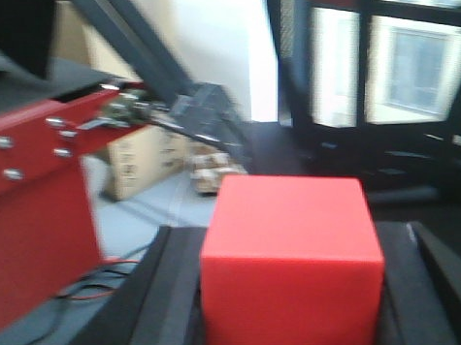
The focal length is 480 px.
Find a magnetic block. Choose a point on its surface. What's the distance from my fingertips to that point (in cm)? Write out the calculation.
Where the fingertips would meet: at (284, 242), depth ≈ 12.0 cm
Magnetic block: at (290, 272), depth ≈ 8.2 cm
Forward = object depth - fingertip depth = 8.2 - 12.0 = -3.8 cm
Right of the fingertips ≈ 0.1 cm
Down from the fingertips ≈ -0.4 cm
Distance = √(forward² + right² + down²) = √((-3.8)² + 0.1² + (-0.4)²) = 3.8 cm
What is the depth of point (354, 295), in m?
0.085
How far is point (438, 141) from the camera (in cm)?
107.0
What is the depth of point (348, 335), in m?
0.086
